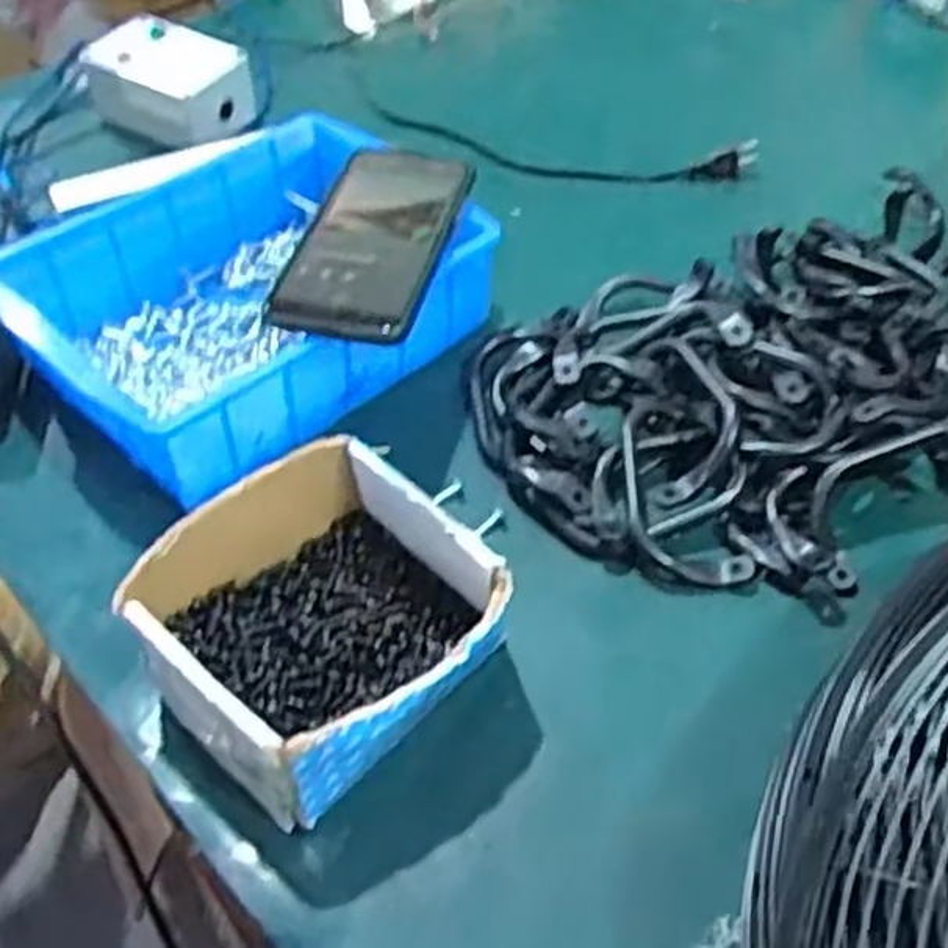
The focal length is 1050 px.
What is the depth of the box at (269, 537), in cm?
47.0
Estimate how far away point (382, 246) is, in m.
0.58
